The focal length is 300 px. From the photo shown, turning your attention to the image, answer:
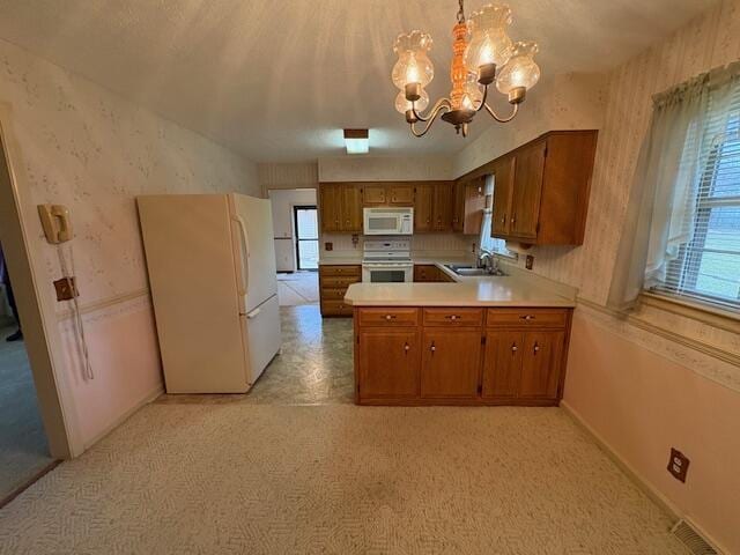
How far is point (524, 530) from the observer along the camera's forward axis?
146 centimetres

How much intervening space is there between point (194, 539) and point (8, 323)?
16.3ft

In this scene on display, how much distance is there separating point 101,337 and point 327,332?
2395mm

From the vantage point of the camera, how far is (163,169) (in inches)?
109

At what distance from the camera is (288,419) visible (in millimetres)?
2305

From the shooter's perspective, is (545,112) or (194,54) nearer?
(194,54)

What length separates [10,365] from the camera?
10.1 feet

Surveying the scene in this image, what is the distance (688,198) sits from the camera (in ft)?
4.70

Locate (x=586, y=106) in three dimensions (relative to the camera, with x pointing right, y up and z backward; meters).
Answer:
(1.45, 1.14, -1.99)

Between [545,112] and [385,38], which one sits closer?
[385,38]

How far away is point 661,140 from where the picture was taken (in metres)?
1.50

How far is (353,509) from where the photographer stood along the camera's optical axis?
1571mm

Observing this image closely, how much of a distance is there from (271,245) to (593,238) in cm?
276

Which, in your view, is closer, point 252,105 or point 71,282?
point 71,282

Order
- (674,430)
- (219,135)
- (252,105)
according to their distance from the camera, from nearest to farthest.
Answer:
(674,430) < (252,105) < (219,135)

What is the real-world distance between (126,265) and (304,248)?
684cm

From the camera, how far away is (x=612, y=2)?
1.33m

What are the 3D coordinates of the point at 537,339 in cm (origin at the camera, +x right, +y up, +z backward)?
(129, -48, -230)

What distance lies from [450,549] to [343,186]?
4.25 metres

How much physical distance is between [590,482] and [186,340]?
3.03m

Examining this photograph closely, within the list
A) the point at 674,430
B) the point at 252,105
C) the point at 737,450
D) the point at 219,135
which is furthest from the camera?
the point at 219,135

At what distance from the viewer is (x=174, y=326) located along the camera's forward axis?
99.7 inches

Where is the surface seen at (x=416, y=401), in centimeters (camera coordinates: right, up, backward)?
(38, -101, -243)
